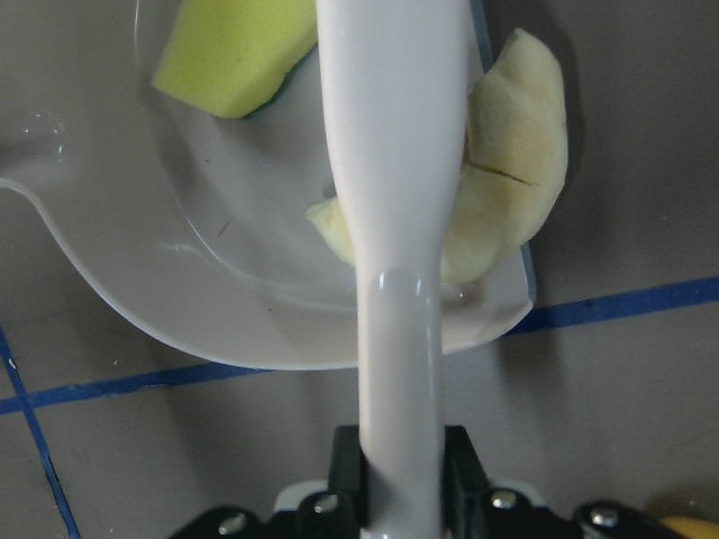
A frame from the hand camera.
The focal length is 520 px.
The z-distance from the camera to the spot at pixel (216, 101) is 0.22 metres.
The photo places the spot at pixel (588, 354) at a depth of 0.22 metres.
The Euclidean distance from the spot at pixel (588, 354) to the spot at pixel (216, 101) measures 0.19 metres.
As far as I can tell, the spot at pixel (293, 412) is 0.27 metres from the camera.
